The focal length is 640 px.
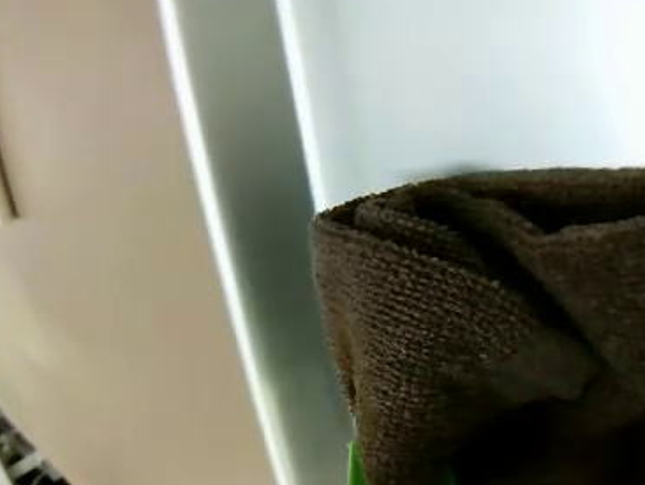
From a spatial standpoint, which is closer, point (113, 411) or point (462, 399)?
point (462, 399)

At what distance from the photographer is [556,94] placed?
118 mm

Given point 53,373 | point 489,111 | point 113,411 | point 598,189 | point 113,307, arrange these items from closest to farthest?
point 598,189 → point 489,111 → point 113,307 → point 113,411 → point 53,373

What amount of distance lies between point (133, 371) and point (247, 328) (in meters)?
0.185

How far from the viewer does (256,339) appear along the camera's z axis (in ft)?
0.588

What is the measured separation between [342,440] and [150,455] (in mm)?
222

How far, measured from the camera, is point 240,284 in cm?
17.4

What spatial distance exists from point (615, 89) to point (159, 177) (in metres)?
0.174

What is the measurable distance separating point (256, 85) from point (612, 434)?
0.118 m

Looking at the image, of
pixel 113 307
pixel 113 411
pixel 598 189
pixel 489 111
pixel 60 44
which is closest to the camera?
pixel 598 189

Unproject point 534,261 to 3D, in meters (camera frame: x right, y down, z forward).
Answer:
(0.036, 0.003, 0.105)

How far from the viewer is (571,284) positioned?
0.104m

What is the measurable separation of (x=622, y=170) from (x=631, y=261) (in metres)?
0.018

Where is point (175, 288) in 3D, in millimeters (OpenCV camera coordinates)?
(-61, 18, 262)

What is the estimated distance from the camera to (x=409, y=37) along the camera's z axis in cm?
13.7

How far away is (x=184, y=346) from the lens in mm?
275

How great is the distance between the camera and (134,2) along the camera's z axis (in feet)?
0.689

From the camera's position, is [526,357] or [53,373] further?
[53,373]

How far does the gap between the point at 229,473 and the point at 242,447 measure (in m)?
0.032

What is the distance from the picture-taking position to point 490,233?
0.363 ft

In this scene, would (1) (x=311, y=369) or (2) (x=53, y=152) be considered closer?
(1) (x=311, y=369)

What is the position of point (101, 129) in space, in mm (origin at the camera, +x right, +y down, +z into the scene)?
(-94, -48, 260)

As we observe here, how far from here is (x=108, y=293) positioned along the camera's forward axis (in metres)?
0.320
